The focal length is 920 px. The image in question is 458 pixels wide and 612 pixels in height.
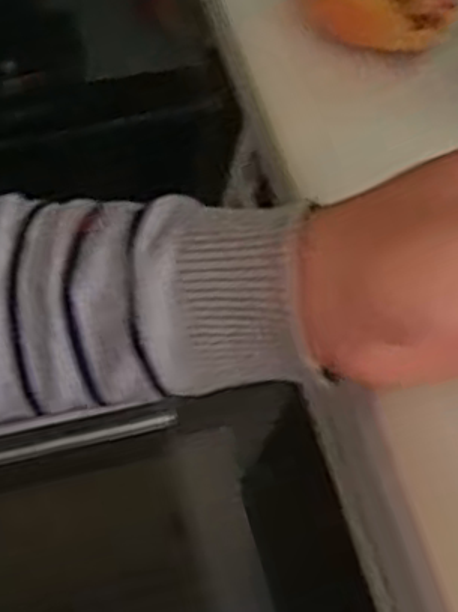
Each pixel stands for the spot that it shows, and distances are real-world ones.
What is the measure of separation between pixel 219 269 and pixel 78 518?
882mm

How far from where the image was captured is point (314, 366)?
1.014ft

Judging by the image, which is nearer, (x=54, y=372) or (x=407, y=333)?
(x=407, y=333)

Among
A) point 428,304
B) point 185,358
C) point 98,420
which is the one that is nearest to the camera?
point 428,304

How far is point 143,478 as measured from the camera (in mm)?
1107

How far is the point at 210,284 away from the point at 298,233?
32 mm

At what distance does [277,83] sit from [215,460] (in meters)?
0.733

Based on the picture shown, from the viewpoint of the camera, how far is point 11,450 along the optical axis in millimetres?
1013

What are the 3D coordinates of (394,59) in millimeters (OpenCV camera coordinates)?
(71, -107, 402)

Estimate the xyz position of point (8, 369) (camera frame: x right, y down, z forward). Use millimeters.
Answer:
(-83, 24, 340)

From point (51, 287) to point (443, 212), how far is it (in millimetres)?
133

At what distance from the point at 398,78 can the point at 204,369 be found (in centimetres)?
16.7

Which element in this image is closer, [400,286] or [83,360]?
[400,286]

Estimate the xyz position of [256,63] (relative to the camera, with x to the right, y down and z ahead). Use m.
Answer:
(0.012, -0.108, 0.406)

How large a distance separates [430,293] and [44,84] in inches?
18.32

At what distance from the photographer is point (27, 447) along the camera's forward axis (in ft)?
3.359

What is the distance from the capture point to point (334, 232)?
0.288 metres

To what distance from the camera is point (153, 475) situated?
3.616 feet

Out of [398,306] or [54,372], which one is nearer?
[398,306]

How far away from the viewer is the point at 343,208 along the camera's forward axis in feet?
0.976

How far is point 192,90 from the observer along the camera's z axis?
0.700m

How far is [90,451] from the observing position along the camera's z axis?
1.056 m

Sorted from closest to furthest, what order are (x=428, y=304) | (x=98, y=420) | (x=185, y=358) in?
(x=428, y=304) → (x=185, y=358) → (x=98, y=420)
